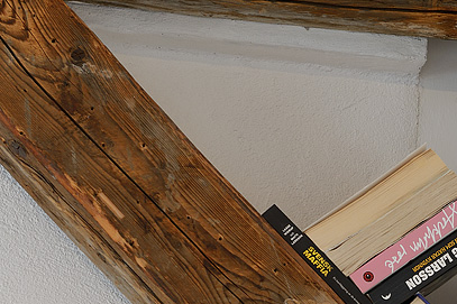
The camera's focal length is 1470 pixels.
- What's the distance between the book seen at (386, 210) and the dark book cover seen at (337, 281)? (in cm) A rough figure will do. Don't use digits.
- Eleven centimetres.
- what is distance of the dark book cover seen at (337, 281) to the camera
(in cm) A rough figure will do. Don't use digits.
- One hundred seventy-eight centimetres.
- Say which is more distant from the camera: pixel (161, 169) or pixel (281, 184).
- Pixel (281, 184).
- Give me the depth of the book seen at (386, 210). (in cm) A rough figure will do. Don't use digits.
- One hundred eighty-one centimetres.
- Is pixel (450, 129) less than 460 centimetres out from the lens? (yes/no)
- Yes.
